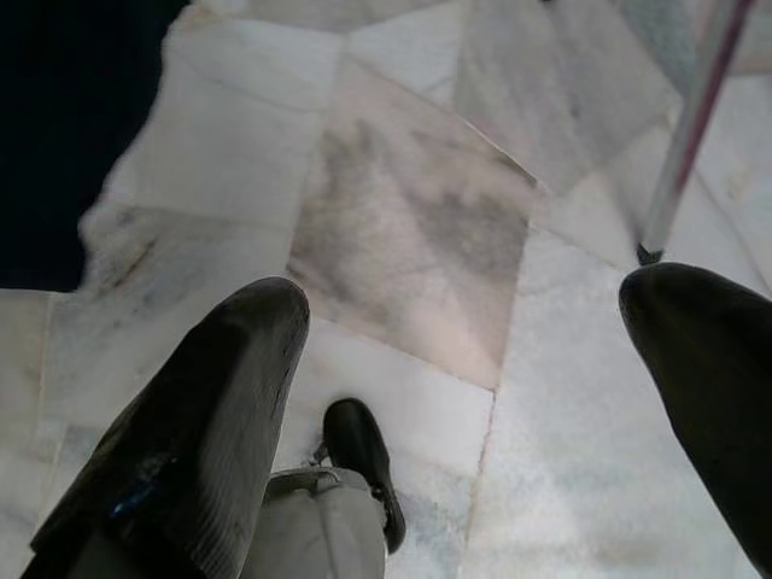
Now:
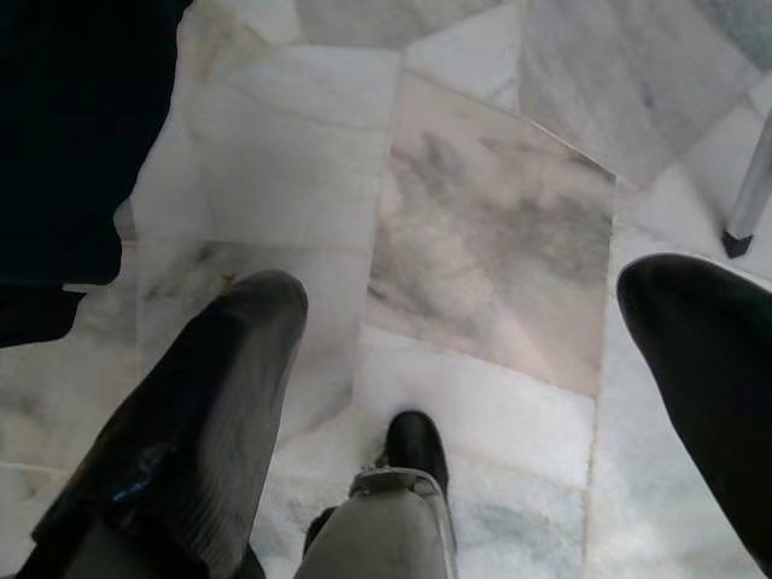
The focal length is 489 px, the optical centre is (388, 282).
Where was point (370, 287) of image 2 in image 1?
[289, 266]
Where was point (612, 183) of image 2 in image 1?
[532, 187]
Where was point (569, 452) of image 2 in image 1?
[464, 442]
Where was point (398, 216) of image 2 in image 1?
[323, 199]
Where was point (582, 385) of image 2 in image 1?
[482, 378]
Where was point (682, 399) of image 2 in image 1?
on the gripper
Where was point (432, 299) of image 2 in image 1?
[347, 283]
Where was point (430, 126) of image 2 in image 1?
[364, 113]
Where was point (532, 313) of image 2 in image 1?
[443, 304]
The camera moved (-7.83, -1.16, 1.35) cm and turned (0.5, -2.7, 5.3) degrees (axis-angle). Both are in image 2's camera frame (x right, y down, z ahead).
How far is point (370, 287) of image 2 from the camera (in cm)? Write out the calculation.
In image 1: (289, 266)
Lens distortion: small
With the camera's turn undone = (289, 266) rotated by (-0.5, 2.7, -5.3) degrees = (312, 278)
Disparity in x = 312 - 370 = -58 px
Pixels from centre = 312 - 388 = -76 px
Depth = (focal length · move right - pixels from centre · move ahead) / disparity = (489 · (-7.83) - (-76) · 1.35) / (-58) = (-3828.87 - (-102.6)) / (-58) = -3726.27 / (-58) = 64.2 cm
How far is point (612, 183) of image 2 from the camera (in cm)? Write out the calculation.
In image 1: (532, 187)
Lens distortion: small
With the camera's turn undone = (532, 187) rotated by (-0.5, 2.7, -5.3) degrees = (548, 176)
Disparity in x = 548 - 612 = -64 px
Pixels from centre = 548 - 388 = 160 px
Depth = (focal length · move right - pixels from centre · move ahead) / disparity = (489 · (-7.83) - 160 · 1.35) / (-64) = (-3828.87 - 216) / (-64) = -4044.87 / (-64) = 63.2 cm
